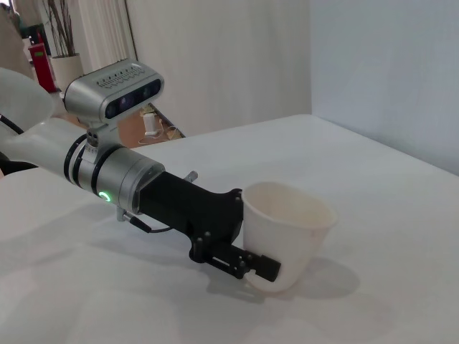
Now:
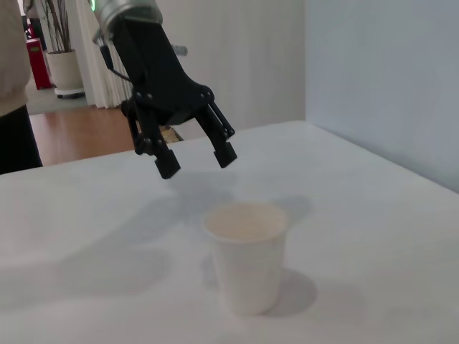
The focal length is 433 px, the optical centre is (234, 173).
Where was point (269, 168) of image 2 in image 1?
[277, 160]
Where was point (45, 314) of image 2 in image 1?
[64, 303]
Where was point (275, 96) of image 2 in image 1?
[280, 92]
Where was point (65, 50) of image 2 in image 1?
[69, 54]
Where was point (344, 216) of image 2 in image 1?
[354, 204]
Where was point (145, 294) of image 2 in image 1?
[161, 282]
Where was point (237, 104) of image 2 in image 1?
[242, 102]
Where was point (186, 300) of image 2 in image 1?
[202, 287]
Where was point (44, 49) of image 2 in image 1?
[48, 54]
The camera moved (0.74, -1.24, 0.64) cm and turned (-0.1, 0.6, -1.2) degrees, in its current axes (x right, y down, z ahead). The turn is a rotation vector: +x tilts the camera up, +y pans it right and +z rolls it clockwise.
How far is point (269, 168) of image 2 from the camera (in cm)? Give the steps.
In image 1: (277, 160)
Lens distortion: small
Without the rotation = (277, 160) rotated by (0.1, -0.6, 1.2) degrees = (273, 160)
Parallax in y = 160 − 168 = -8 px, too small to triangulate
Depth ≈ 68.5 cm
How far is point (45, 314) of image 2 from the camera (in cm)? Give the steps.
In image 1: (64, 303)
Lens distortion: small
Without the rotation = (64, 303) rotated by (0.1, -0.6, 1.2) degrees = (56, 299)
Parallax in y = 299 − 314 = -15 px
Pixels from centre = 299 − 173 = 126 px
Depth = (focal length × move down − pixels from centre × move ahead) / parallax = (433 × (-1.24) − 126 × 0.64) / (-15) = (-536.92 − 80.64) / (-15) = -617.56 / (-15) = 41.2 cm
